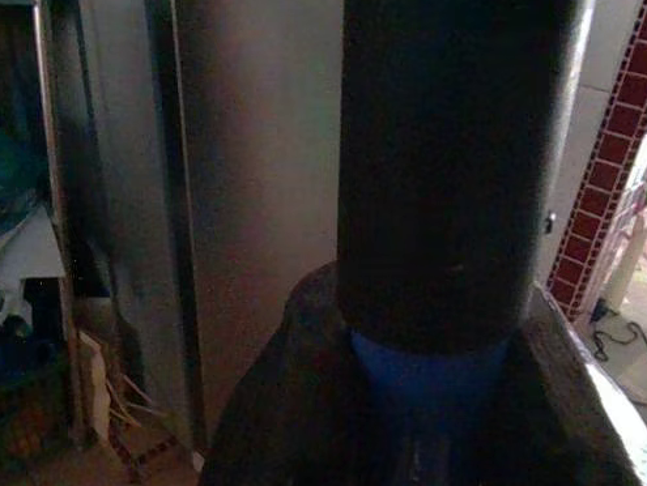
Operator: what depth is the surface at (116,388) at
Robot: 97.7 centimeters.
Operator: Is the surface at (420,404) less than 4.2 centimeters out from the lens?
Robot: No.
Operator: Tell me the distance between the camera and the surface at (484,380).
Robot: 6.5 centimeters.
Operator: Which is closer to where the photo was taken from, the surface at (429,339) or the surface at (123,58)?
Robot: The surface at (429,339).
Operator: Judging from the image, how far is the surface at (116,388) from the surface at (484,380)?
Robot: 102.1 centimeters.
